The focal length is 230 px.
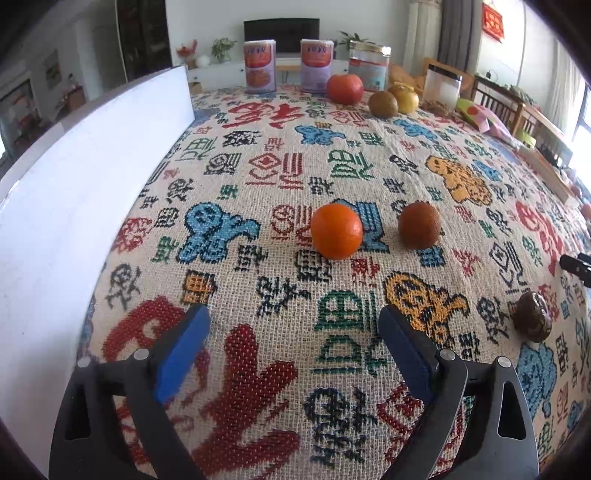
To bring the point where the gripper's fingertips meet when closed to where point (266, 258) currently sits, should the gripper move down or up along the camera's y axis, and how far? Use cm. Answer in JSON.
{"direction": "up", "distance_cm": 2.6}

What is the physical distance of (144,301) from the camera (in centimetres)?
11.9

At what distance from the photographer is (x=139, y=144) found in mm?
174

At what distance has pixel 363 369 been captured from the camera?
0.320 ft

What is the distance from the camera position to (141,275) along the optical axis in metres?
0.13

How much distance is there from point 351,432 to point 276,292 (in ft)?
0.28

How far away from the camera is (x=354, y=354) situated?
10.3cm

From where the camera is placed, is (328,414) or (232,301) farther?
(232,301)

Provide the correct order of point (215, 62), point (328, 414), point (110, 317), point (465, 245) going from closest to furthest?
point (328, 414)
point (110, 317)
point (465, 245)
point (215, 62)

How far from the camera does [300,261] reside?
0.14m

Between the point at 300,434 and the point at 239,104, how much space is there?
0.44 meters

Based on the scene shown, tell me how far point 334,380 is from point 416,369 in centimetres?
4.3

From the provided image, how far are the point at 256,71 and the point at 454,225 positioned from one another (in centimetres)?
43.4

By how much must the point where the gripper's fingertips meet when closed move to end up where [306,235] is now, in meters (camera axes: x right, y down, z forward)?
(0.009, -0.041, 0.022)

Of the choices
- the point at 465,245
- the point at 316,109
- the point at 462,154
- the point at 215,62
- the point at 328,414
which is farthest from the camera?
the point at 215,62

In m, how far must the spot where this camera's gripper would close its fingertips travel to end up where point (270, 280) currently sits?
0.02

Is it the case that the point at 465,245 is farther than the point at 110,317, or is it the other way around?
the point at 465,245

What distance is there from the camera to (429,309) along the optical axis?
0.380 feet

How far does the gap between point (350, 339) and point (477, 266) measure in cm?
11.9

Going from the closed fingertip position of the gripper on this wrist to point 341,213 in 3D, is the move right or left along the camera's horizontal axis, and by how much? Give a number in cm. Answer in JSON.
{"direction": "right", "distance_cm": 2.7}

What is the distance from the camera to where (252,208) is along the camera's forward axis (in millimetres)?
169

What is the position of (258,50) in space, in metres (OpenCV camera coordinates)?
(-0.065, -0.372, 0.315)

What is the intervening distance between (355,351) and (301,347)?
28 mm

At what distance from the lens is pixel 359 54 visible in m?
0.32

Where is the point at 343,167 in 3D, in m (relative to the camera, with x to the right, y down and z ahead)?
(0.048, -0.074, 0.206)

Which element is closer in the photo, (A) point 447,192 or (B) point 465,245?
(B) point 465,245

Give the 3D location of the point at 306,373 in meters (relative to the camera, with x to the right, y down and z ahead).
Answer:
(0.006, 0.062, 0.098)
